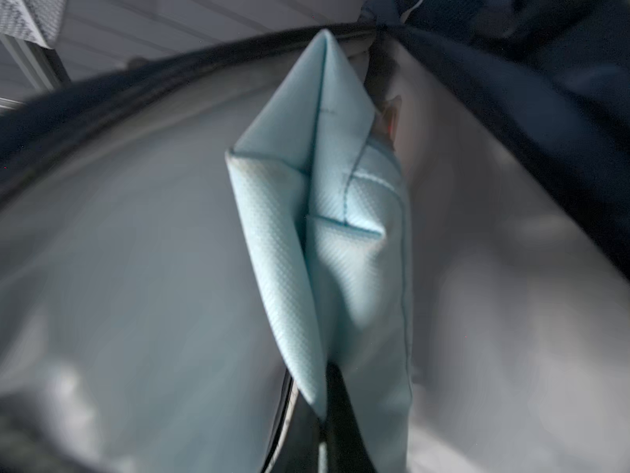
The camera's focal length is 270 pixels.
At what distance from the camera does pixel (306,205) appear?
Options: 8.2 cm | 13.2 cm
8.2 cm
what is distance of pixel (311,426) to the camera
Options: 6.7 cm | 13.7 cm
6.7 cm
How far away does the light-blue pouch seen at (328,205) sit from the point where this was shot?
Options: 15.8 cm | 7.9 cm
7.9 cm
